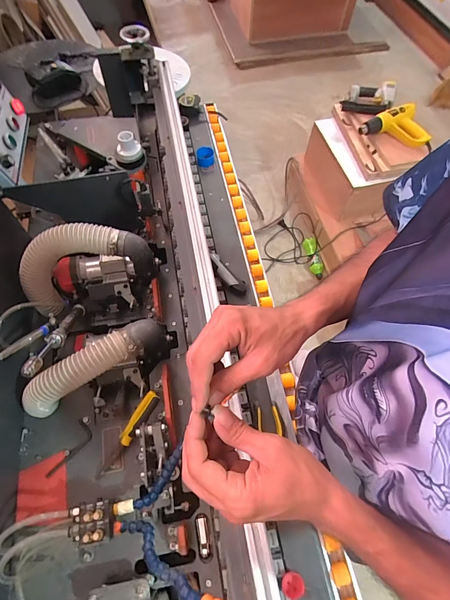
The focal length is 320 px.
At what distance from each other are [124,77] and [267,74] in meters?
1.839

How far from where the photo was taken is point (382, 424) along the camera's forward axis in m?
0.283

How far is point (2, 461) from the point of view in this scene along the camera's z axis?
0.567 m

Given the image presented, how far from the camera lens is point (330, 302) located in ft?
1.123

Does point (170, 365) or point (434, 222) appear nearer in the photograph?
point (434, 222)

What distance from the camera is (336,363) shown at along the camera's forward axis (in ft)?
1.273

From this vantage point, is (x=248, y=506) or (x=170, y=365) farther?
(x=170, y=365)

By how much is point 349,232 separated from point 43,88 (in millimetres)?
1277

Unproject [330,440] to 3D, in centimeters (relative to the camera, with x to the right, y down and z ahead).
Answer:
(12.1, 16.3, 37.6)

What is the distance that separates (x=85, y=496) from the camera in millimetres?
548

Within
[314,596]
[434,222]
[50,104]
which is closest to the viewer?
[434,222]

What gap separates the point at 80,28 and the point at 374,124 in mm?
1583

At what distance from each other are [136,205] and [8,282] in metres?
0.316

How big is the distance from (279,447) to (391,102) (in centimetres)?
165.2

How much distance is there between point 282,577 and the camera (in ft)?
1.641

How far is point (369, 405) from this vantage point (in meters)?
0.293

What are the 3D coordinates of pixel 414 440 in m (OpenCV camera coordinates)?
(0.141, 0.105, 0.244)

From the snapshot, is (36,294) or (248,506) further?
(36,294)

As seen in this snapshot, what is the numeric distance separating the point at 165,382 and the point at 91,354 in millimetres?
149

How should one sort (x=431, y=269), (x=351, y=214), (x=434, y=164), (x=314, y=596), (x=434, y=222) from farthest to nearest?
1. (x=351, y=214)
2. (x=314, y=596)
3. (x=434, y=164)
4. (x=434, y=222)
5. (x=431, y=269)

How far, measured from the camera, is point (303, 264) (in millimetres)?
1605

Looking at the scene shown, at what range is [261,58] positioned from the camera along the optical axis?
2279 mm

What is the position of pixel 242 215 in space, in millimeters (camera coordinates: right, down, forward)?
(44, -223, 856)
